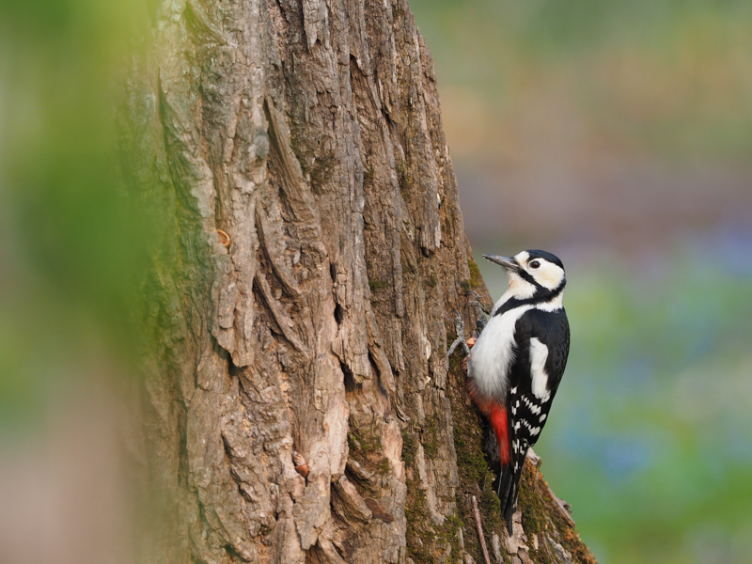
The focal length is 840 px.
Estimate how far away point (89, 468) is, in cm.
25.6
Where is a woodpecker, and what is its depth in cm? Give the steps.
Position in the image: (521, 363)
Edges: (509, 532), (535, 250)
Span in pixels = sqrt((535 - 509)^2 + (532 - 250)^2) = 283 px
True span: about 20.3 cm
Distance from the camera = focal length * true span / span in pixels = 840 * 20.3 / 283 = 60.3 cm
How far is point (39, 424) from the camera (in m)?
0.249
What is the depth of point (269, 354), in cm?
41.4
